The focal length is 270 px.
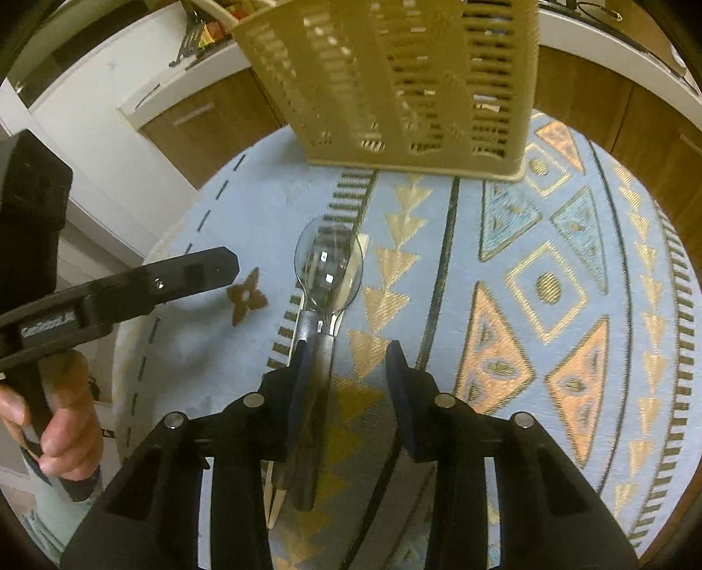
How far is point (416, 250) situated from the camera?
0.522 feet

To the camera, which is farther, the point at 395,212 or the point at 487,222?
the point at 395,212

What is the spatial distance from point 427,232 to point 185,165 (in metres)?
0.703

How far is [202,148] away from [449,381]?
0.665 metres

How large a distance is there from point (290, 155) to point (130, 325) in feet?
0.829

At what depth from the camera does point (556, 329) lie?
114 mm

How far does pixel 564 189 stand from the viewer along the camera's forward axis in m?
0.141

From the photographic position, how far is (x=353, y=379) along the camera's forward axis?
13.9 centimetres

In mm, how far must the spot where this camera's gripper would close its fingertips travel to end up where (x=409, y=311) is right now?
42

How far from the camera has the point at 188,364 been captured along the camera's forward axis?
0.583ft

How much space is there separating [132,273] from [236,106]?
18.28 inches

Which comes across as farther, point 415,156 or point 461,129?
point 415,156

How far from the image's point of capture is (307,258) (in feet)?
0.594

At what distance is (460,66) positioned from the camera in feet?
0.317

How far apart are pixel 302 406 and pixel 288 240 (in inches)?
5.35

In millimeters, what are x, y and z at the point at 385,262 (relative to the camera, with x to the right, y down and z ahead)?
(22, -14, 162)

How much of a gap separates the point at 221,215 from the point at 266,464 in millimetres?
219

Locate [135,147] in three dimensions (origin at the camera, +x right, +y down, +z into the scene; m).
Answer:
(-0.537, -0.346, 0.453)

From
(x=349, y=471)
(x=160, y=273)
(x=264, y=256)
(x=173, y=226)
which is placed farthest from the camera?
(x=173, y=226)

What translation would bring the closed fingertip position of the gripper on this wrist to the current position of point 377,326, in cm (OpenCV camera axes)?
(1.4, -1.4, 1.8)

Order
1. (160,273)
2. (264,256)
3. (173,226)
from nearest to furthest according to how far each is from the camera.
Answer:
(160,273) < (264,256) < (173,226)

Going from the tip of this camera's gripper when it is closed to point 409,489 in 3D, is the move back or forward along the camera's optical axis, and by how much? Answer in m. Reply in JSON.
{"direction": "back", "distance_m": 0.024}

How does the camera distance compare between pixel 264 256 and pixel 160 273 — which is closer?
pixel 160 273

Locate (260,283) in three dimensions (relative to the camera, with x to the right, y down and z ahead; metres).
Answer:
(-0.063, -0.001, 0.185)

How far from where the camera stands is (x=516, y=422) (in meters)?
0.062

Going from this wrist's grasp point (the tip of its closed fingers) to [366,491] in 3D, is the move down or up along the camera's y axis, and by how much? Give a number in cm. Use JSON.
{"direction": "down", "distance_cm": 7.1}

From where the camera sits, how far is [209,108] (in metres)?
0.390
